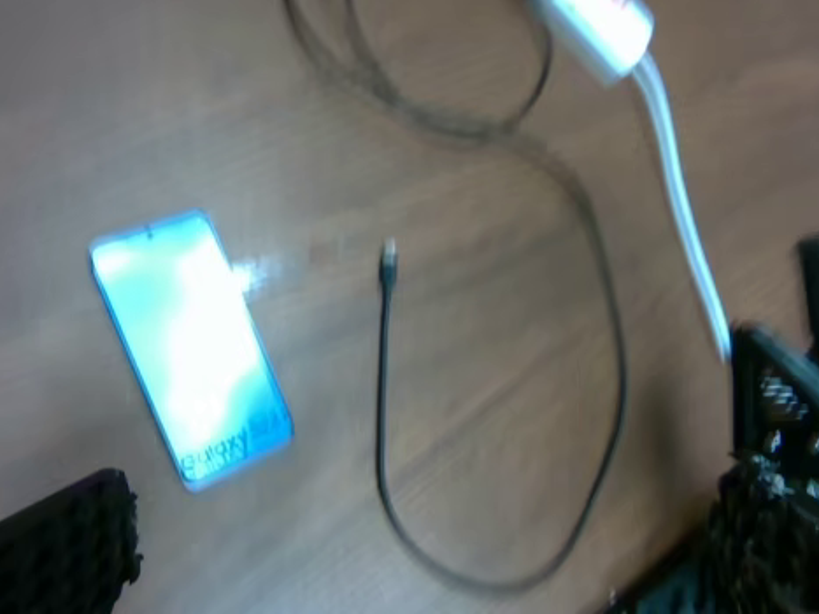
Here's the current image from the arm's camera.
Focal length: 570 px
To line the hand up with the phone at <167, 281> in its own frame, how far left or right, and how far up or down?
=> Left 6.0in, down 2.9in
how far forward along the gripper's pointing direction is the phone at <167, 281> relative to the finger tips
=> Around 10.0in
